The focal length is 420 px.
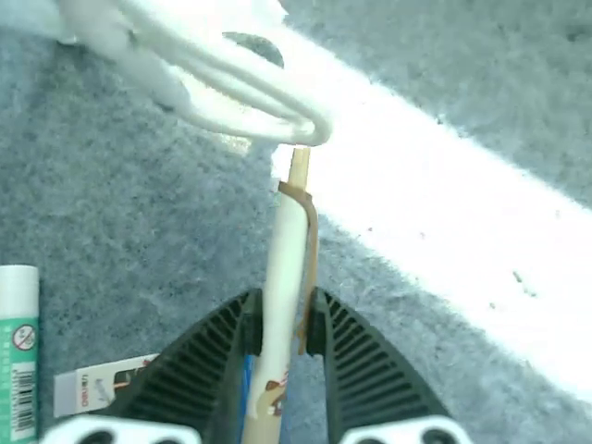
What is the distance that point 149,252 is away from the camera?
189mm

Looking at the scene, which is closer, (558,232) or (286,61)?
(558,232)

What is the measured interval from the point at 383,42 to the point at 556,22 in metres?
0.089

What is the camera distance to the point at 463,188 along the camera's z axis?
0.191 m

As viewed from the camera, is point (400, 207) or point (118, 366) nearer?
point (118, 366)

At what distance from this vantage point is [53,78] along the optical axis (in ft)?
0.713

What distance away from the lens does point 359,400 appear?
0.085 metres

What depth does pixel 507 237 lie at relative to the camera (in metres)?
0.184

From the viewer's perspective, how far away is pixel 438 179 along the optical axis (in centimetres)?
19.2

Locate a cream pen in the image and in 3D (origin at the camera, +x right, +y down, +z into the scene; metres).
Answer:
(286, 250), at (-0.006, 0.008, 0.123)

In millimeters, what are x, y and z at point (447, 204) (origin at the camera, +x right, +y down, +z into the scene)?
(63, -8, 189)

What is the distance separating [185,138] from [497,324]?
0.164m

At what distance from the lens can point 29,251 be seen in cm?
19.2

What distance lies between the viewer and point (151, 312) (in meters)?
0.181

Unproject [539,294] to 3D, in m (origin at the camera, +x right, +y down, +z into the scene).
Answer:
(0.098, 0.030, 0.177)

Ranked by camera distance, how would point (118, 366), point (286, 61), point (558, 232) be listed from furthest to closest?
point (286, 61)
point (558, 232)
point (118, 366)

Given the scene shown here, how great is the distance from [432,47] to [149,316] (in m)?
0.187

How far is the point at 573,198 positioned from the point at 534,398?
0.089 meters
